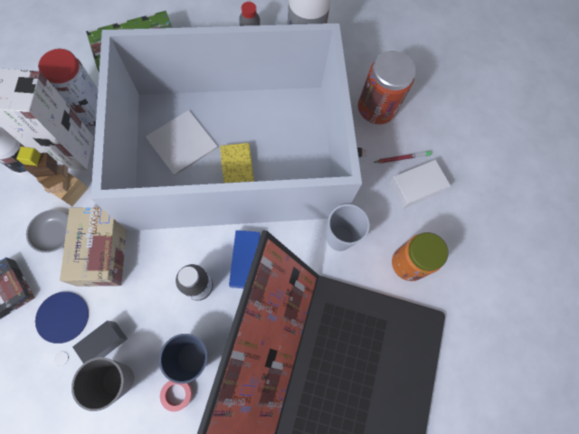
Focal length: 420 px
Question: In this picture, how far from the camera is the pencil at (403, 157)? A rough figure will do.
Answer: 84 cm

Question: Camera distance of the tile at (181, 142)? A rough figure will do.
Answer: 82 cm

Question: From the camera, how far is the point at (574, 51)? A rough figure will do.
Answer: 95 cm

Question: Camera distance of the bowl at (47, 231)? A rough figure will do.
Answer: 76 cm

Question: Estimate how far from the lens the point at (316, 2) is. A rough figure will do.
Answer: 72 cm

